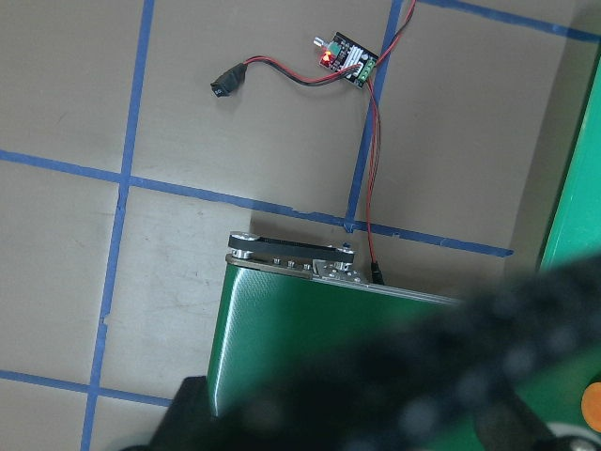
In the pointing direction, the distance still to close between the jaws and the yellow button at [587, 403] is 26 centimetres.
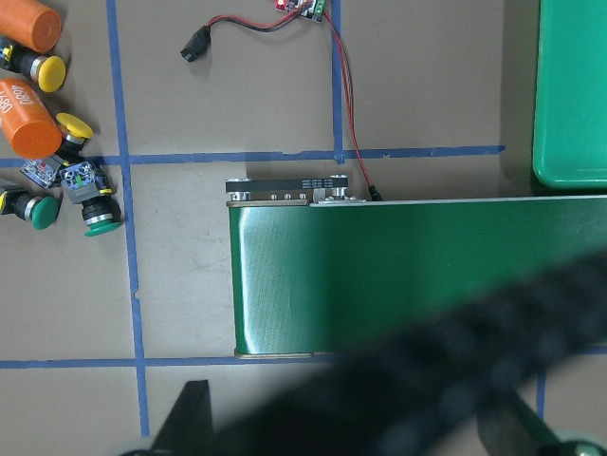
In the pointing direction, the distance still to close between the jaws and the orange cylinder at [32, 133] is 28 centimetres.
